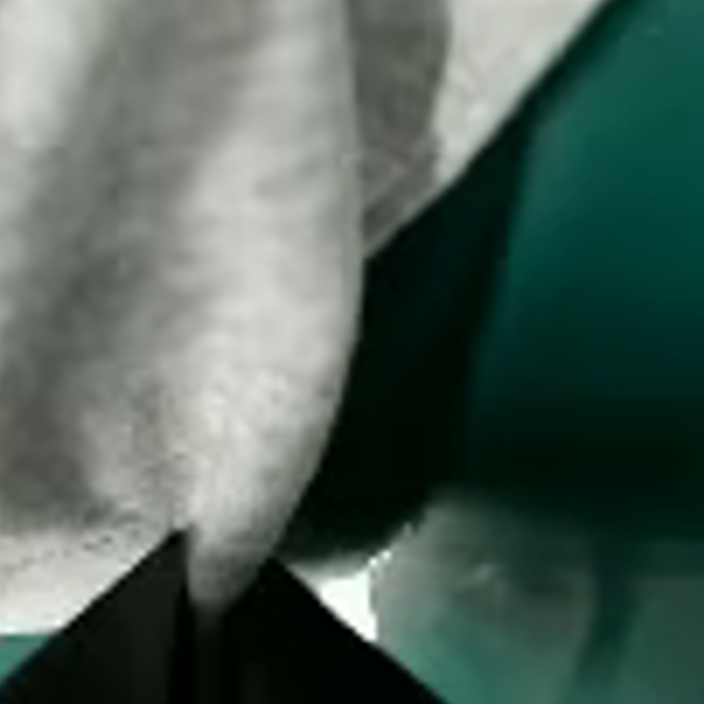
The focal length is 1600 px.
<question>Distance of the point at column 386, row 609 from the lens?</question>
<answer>0.149 metres</answer>
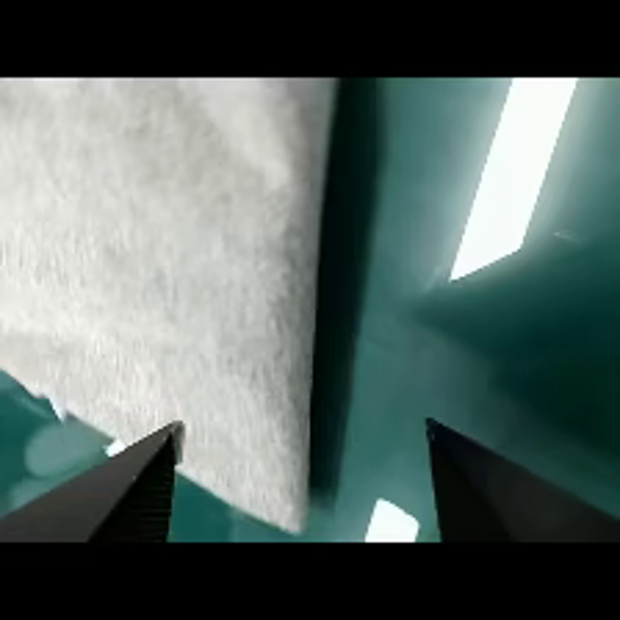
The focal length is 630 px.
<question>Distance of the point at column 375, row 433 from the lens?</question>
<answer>0.185 metres</answer>
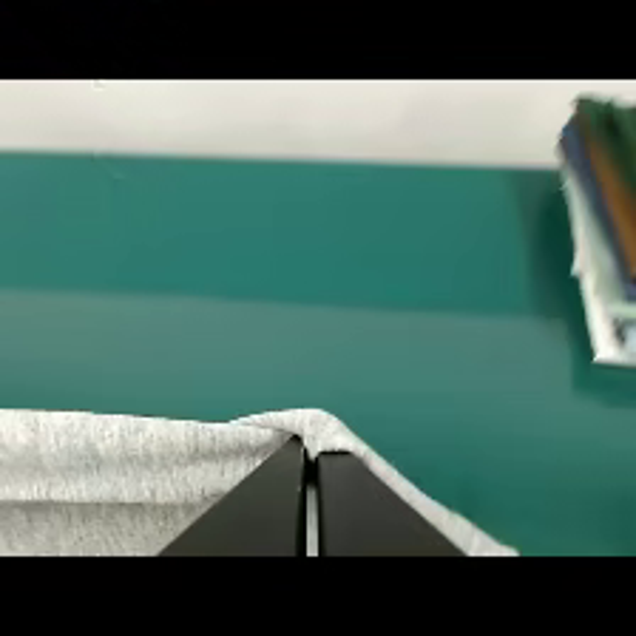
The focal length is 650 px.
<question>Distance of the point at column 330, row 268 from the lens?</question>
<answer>0.777 metres</answer>
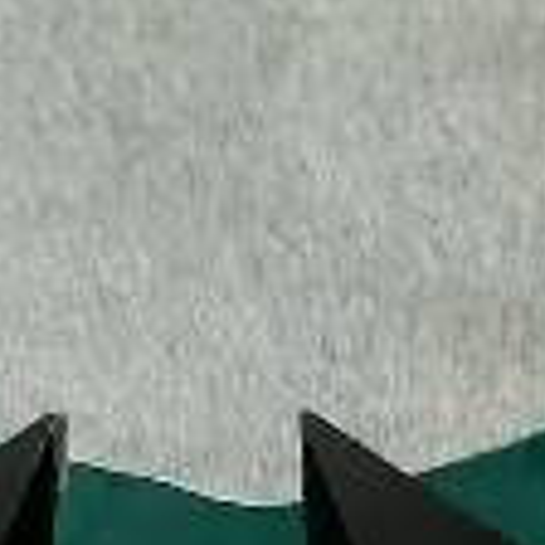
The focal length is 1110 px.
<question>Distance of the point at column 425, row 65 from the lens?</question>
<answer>0.256 metres</answer>
